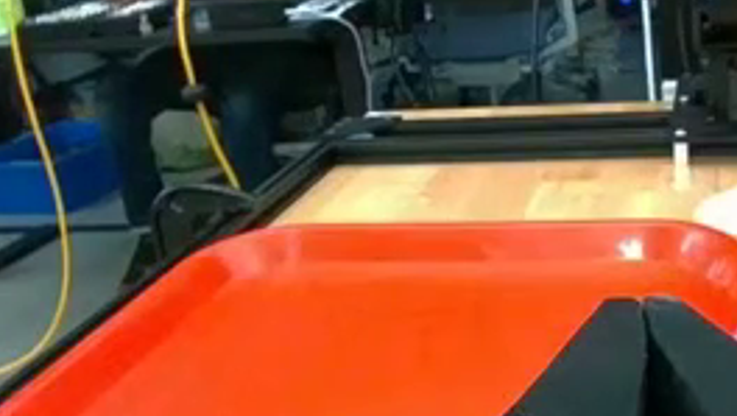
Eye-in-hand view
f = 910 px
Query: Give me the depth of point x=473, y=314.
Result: 523 millimeters
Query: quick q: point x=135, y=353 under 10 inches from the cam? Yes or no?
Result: No
